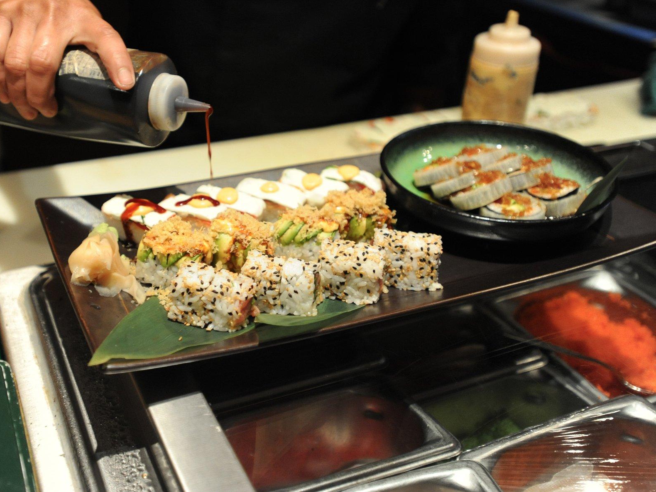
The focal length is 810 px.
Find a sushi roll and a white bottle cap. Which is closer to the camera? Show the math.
Sushi roll: pixel (208, 297), depth ≈ 51.5 cm
White bottle cap: pixel (507, 43), depth ≈ 77.0 cm
Compare the depths: 51.5 < 77.0
Closer to the camera: sushi roll
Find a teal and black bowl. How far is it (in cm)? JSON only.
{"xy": [492, 134], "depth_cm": 71.4}
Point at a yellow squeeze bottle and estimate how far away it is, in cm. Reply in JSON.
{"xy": [501, 72], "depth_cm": 78.1}
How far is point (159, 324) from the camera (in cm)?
52.5
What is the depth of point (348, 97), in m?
0.970
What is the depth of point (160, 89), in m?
0.540
